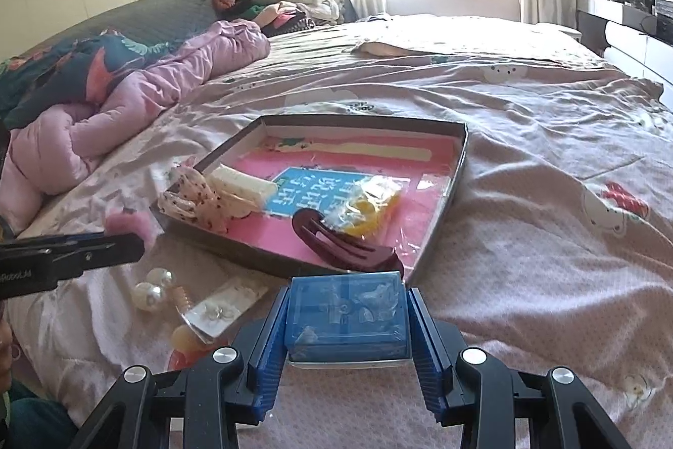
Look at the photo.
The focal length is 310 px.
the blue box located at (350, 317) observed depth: 99 millimetres
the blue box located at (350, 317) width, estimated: 40 millimetres
